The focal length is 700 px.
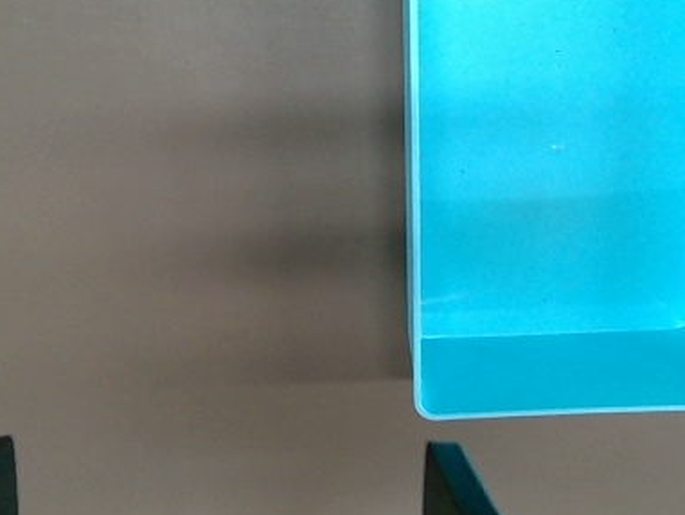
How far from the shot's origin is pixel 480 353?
0.56 meters

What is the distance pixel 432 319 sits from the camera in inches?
22.37

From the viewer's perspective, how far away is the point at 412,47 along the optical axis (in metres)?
0.43

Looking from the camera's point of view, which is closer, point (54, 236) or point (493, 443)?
point (54, 236)

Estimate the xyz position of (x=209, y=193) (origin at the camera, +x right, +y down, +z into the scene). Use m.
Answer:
(-0.102, -0.049, 0.523)

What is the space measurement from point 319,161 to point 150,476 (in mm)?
310

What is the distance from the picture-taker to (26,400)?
0.57 m

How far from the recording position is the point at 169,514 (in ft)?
2.01

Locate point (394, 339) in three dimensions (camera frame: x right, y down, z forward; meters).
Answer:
(0.040, 0.064, 0.569)

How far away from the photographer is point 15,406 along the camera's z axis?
0.57 meters

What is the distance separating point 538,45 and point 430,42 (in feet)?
0.25

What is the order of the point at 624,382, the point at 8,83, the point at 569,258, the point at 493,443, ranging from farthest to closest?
the point at 493,443, the point at 569,258, the point at 624,382, the point at 8,83

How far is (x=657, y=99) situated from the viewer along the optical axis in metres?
0.52

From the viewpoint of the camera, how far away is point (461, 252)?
551 mm

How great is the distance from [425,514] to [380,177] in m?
0.39

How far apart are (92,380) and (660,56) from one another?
503 millimetres

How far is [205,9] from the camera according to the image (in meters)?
0.48

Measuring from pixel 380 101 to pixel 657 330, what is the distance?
0.29 meters

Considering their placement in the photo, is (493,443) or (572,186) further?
(493,443)

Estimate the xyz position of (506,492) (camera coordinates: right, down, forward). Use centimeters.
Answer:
(13.6, 19.7, 61.9)

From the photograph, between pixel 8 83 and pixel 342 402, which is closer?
pixel 8 83

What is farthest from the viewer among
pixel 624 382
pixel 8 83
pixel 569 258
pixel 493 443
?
pixel 493 443

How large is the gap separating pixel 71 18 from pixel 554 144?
14.44 inches
